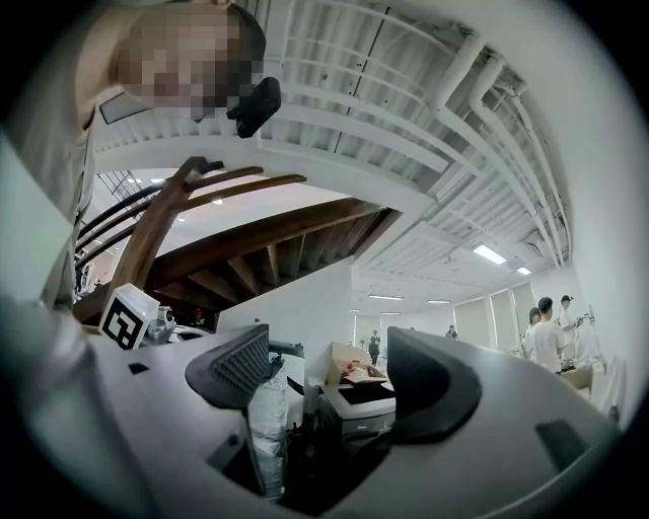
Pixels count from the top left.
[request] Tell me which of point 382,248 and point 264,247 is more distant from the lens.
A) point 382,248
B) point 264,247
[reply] A
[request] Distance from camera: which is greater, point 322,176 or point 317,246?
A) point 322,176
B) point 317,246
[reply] B
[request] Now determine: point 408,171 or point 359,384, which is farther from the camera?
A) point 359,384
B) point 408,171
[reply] B
